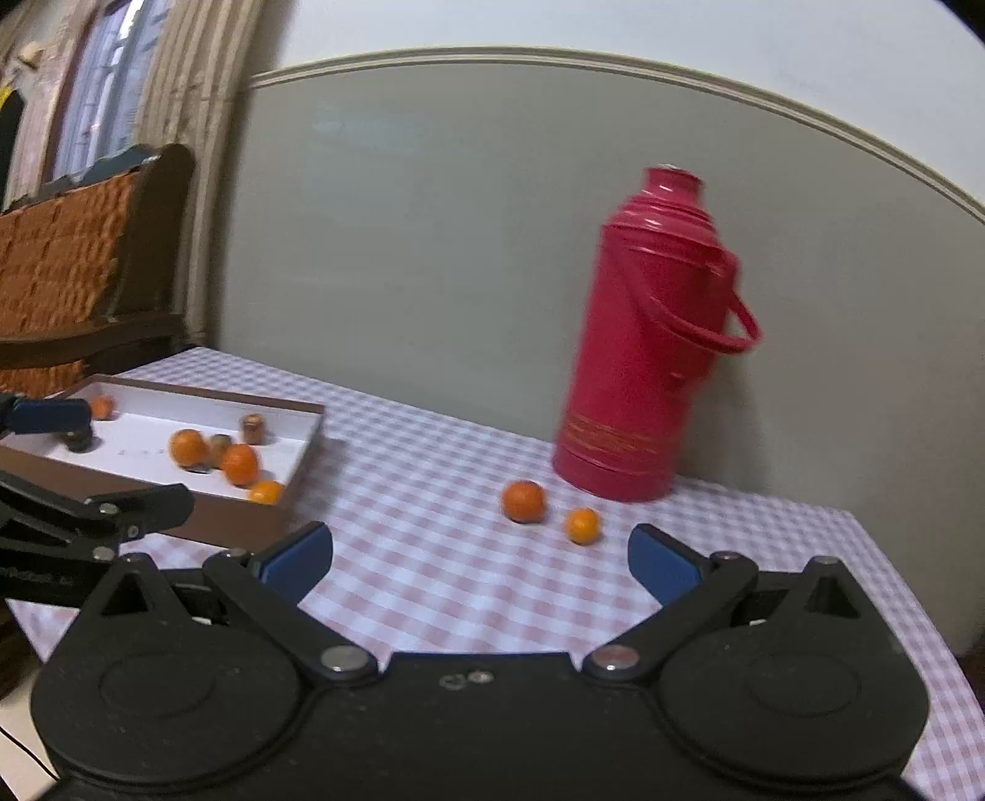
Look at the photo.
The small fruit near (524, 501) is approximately 1.6 in in width.
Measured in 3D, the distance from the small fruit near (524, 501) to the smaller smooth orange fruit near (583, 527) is 2.3 in.
